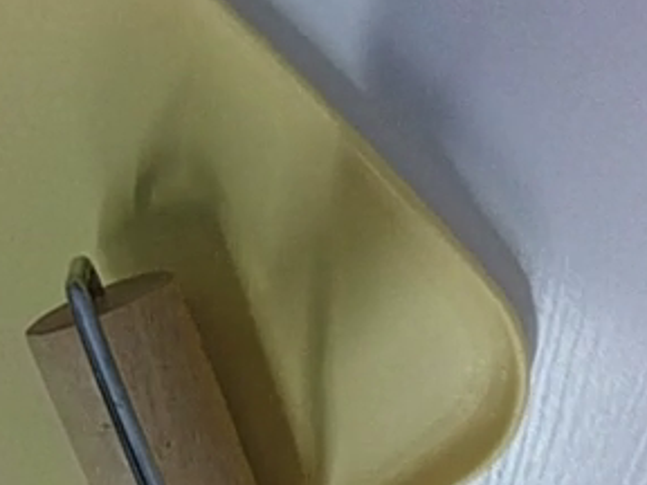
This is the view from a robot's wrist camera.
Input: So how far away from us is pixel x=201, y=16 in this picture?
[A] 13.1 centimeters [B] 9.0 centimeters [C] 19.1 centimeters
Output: C
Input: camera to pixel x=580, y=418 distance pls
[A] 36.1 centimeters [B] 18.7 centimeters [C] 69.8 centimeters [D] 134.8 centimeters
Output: B
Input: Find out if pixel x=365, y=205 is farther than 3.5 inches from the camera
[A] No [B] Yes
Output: B
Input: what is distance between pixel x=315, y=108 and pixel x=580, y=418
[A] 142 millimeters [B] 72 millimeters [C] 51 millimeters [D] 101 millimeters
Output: D
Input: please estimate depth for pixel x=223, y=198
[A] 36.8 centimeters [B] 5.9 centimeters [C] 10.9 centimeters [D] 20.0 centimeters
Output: D
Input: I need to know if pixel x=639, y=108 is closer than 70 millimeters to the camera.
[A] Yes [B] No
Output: B
